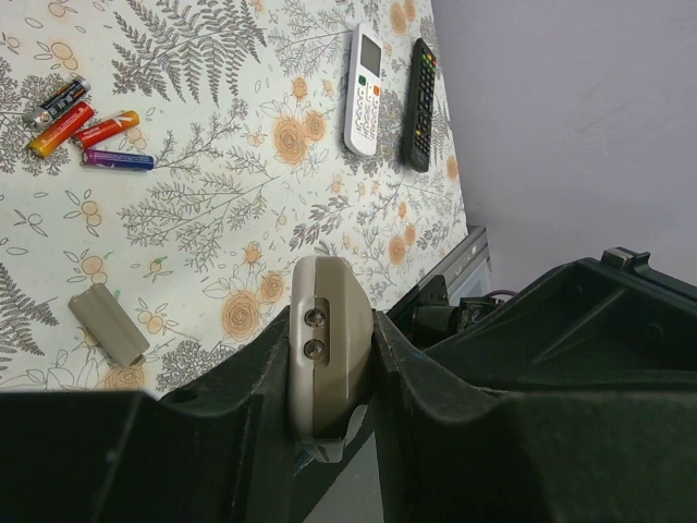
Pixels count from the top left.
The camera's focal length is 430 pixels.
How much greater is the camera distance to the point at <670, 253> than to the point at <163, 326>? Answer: ~31.8 centimetres
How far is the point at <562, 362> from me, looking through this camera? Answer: ~14.4 centimetres
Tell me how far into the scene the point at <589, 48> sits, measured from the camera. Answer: ~58.3 centimetres
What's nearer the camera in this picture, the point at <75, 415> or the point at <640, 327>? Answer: The point at <75, 415>
